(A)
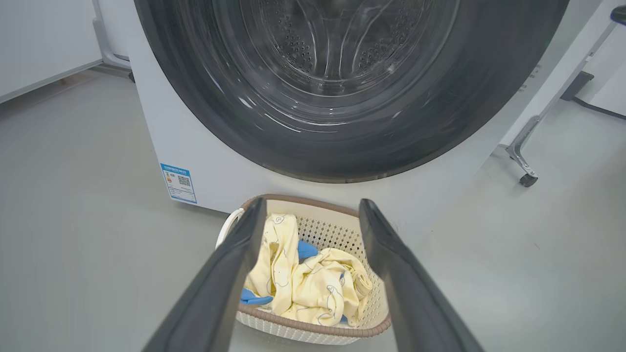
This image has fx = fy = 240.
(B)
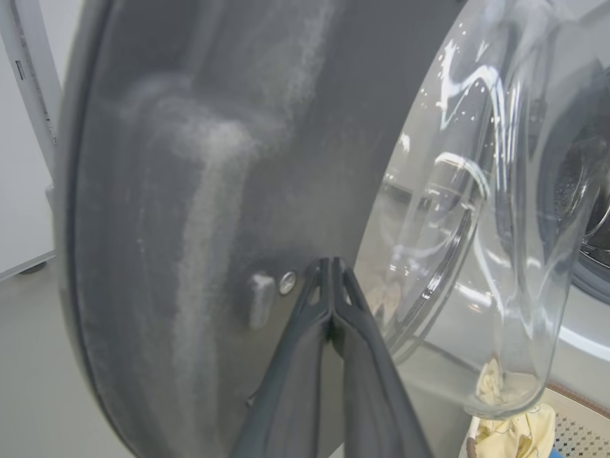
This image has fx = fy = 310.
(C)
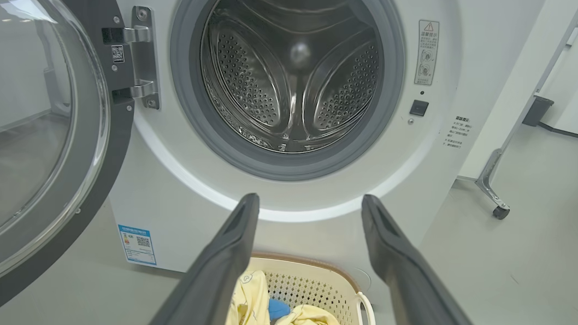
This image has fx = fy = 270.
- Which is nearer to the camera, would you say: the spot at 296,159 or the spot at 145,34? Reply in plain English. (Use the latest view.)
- In the comparison between the spot at 296,159 and the spot at 145,34, the closer to the camera is the spot at 145,34.
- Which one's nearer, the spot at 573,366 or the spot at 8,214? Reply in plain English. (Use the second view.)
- Checking the spot at 573,366 against the spot at 8,214, the one with less depth is the spot at 573,366.
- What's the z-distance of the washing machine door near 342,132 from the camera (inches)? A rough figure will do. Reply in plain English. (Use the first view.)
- The z-distance from the camera to the washing machine door near 342,132 is 14 inches.
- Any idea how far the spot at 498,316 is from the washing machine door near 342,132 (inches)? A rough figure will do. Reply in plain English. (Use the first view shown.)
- The straight-line distance between the spot at 498,316 and the washing machine door near 342,132 is 22 inches.
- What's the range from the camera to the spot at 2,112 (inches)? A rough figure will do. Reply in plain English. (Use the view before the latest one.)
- The depth of the spot at 2,112 is 18 inches.
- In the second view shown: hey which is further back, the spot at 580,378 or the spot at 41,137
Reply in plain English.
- Of the spot at 580,378 and the spot at 41,137, the one with the larger depth is the spot at 41,137.
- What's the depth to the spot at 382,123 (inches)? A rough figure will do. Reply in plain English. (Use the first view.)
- The distance between the lens and the spot at 382,123 is 14 inches.
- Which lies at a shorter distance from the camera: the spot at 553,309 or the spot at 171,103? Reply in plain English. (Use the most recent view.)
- Comparing the spot at 553,309 and the spot at 171,103, the smaller distance from the camera belongs to the spot at 171,103.
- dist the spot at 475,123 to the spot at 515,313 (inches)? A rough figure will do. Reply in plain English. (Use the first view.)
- The spot at 515,313 lies at a distance from the spot at 475,123 of about 21 inches.
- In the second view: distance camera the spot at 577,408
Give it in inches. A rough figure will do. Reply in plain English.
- The scene depth at the spot at 577,408 is 17 inches.
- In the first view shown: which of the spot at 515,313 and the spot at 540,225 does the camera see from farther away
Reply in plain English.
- When the spot at 515,313 and the spot at 540,225 are compared by camera distance, the farther is the spot at 540,225.
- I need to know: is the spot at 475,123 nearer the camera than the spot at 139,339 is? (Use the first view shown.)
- yes
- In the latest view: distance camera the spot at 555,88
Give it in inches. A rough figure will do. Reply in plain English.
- Looking through the camera, the spot at 555,88 is about 100 inches away.
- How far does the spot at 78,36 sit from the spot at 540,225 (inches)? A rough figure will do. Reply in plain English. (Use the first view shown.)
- The real-world distance between the spot at 540,225 and the spot at 78,36 is approximately 74 inches.
